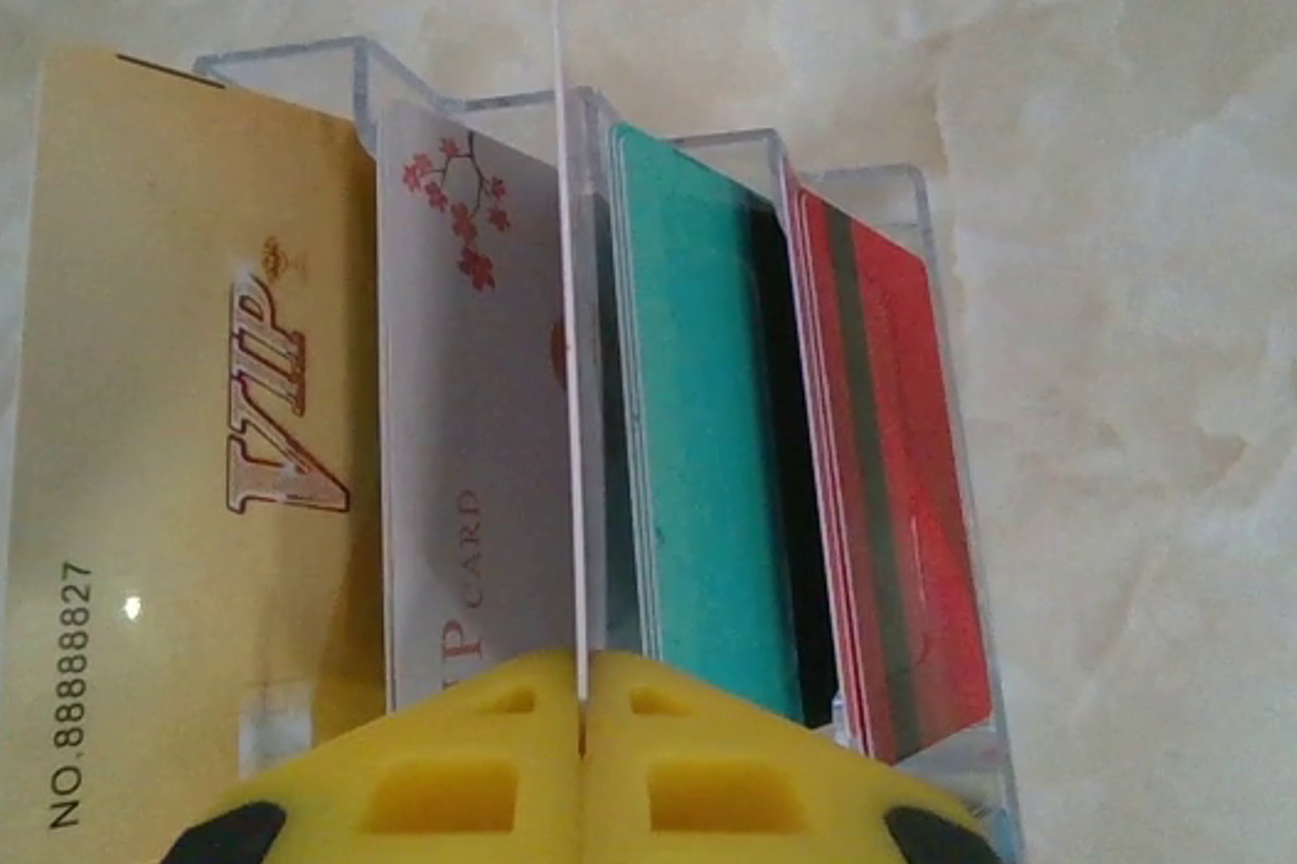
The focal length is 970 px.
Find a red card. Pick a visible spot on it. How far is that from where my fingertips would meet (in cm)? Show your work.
Where the fingertips would meet: at (585, 706), depth ≈ 9.4 cm
Red card: at (889, 468), depth ≈ 15.5 cm
Ahead = object depth − fingertip depth = 15.5 − 9.4 = 6.1 cm
Right of the fingertips ≈ 4.9 cm
Down from the fingertips ≈ -1.6 cm
Total distance = √(ahead² + right² + down²) = √(6.1² + 4.9² + (-1.6)²) = 8.0 cm
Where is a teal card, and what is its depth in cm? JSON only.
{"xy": [705, 419], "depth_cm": 13.6}
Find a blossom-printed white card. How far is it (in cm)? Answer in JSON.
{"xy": [471, 419], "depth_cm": 11.6}
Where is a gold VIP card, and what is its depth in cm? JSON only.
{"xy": [200, 468], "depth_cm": 10.5}
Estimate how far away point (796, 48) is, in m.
0.210
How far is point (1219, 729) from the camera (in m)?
0.166
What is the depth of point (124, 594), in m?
0.098
